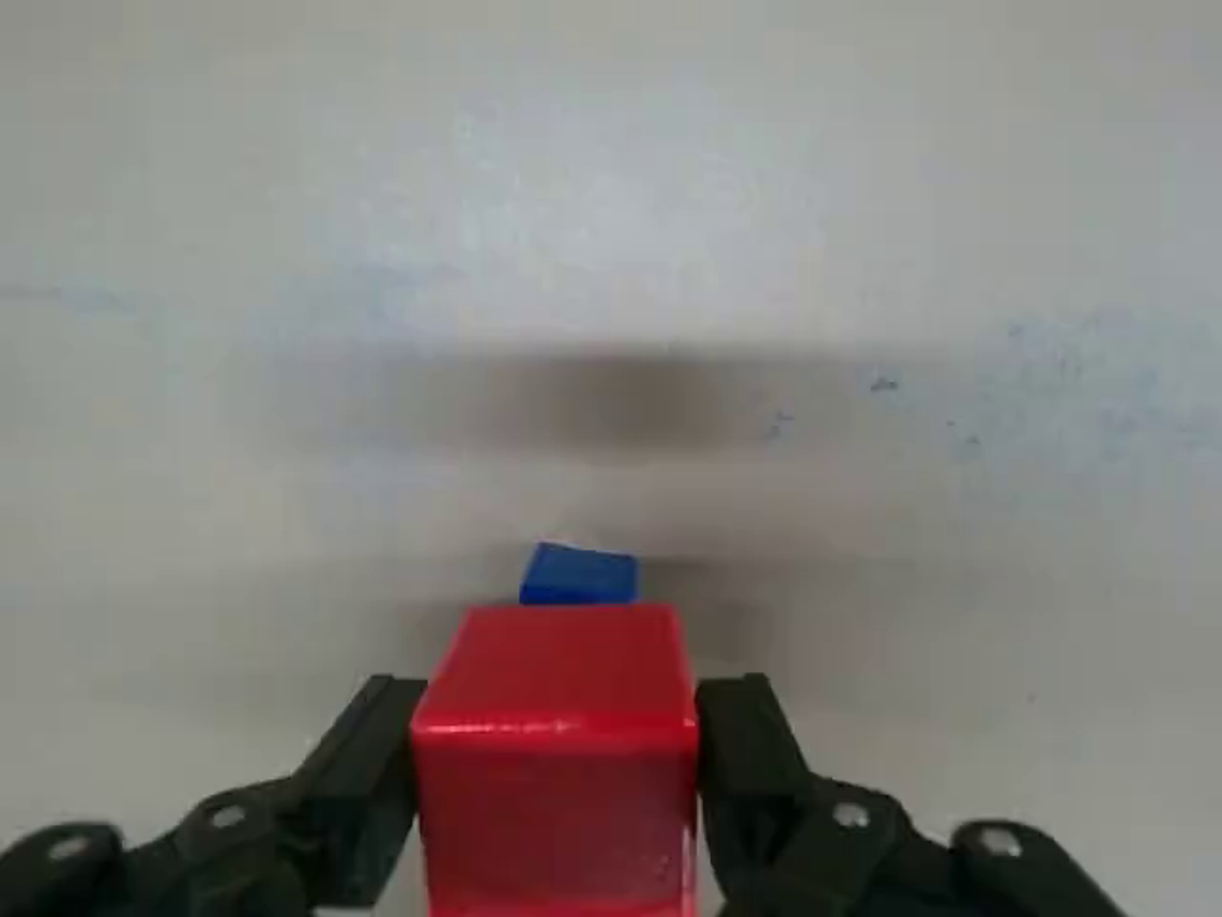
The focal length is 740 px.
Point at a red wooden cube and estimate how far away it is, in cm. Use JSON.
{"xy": [558, 772], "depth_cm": 11.8}
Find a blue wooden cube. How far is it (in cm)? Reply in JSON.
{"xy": [577, 574], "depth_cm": 20.9}
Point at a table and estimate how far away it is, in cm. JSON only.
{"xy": [611, 230], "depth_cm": 20.5}
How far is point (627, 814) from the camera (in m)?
0.119
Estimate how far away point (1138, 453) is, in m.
0.216
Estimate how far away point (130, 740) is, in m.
0.237
